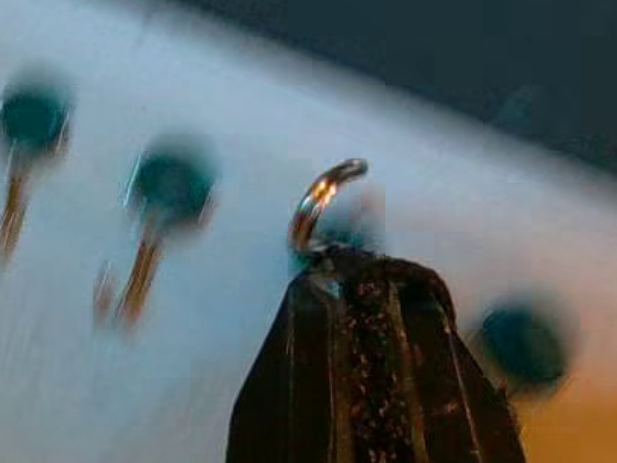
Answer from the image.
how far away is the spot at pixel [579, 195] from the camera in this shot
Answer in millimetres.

130 mm

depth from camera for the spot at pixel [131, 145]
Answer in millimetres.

149 mm

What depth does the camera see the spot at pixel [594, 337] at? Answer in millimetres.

128 mm

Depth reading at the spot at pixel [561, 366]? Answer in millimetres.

128 mm

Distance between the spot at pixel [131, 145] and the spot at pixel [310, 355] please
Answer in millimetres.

91 mm

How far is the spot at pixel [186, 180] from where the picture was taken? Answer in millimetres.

145 mm

